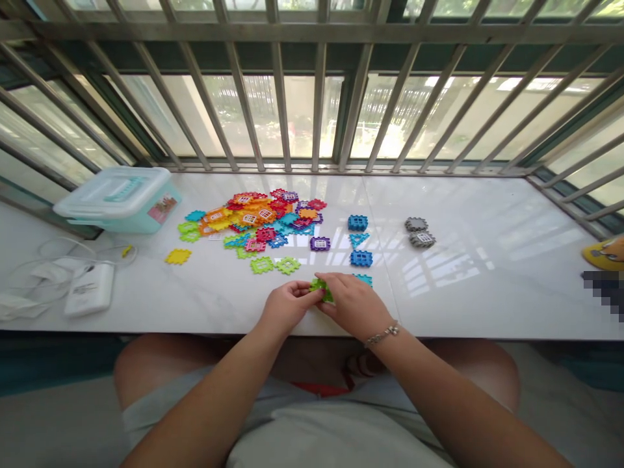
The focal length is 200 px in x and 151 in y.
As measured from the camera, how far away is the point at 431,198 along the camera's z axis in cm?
90.2

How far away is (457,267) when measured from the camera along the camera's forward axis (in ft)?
3.895

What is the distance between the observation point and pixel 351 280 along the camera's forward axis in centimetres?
35.6

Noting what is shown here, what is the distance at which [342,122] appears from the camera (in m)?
0.642

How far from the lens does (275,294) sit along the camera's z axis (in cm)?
37.2

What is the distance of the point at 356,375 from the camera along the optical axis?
0.749m

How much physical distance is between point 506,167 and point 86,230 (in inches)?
53.93

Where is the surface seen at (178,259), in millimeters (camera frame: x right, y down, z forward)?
(-336, 86, 498)

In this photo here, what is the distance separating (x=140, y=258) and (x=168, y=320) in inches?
9.18

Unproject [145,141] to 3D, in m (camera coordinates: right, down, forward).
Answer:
(-0.598, -0.439, 0.720)

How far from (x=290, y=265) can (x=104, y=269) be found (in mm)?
432

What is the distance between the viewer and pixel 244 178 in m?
0.766

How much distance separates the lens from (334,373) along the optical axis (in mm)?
754

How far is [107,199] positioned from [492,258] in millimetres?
1481

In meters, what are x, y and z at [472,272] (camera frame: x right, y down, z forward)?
(0.841, 0.269, 1.064)

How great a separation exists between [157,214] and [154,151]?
43.0 centimetres

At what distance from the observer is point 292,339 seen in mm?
930
